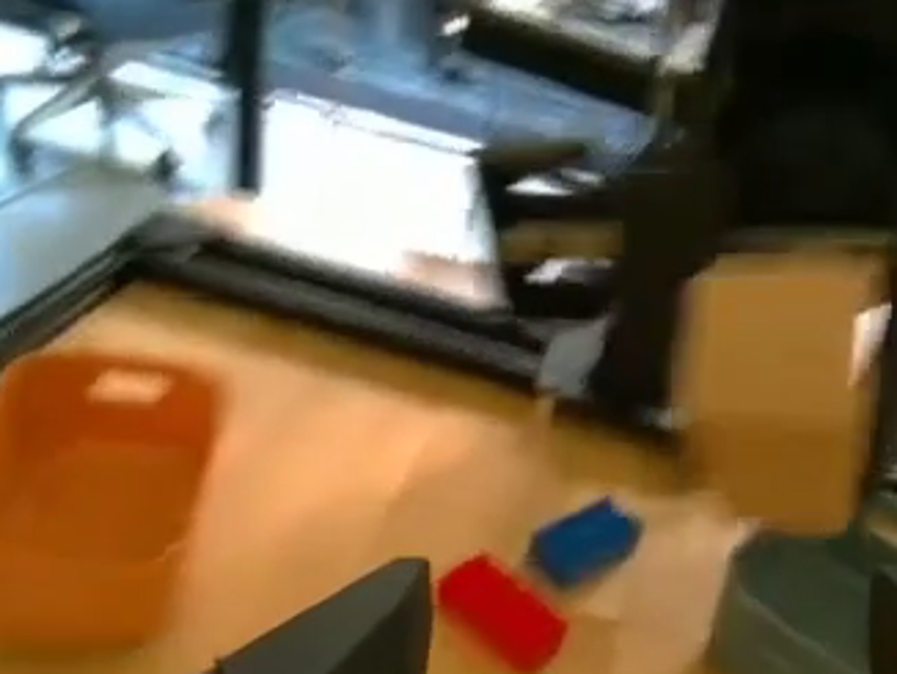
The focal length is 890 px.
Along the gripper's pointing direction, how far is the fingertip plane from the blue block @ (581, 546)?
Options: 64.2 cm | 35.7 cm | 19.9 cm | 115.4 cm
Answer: 35.7 cm
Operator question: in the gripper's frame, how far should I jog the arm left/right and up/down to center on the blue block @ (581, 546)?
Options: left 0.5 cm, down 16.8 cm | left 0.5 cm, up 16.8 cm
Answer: left 0.5 cm, down 16.8 cm
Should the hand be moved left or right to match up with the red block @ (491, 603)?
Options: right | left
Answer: left
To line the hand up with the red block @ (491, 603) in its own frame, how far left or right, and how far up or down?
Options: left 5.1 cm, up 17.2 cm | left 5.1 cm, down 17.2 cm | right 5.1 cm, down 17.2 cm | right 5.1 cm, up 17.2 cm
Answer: left 5.1 cm, down 17.2 cm
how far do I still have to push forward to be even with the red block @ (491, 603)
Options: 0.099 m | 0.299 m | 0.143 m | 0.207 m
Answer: 0.299 m
